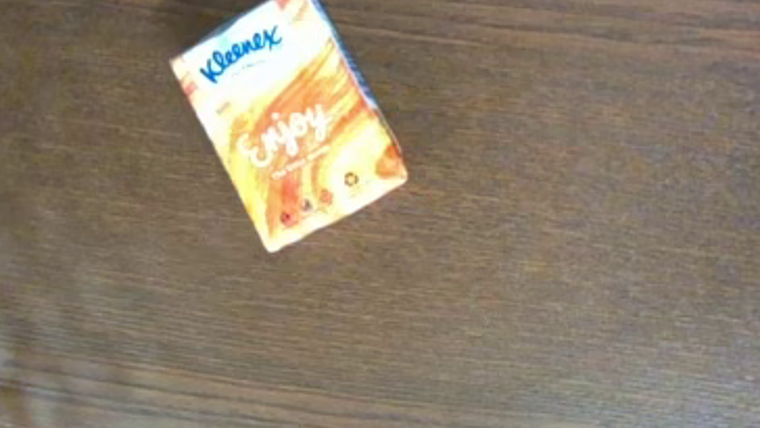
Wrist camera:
[INFO] the orange tissue pack width, estimated: 2.1 inches.
[INFO] the orange tissue pack z-depth: 8.8 inches.
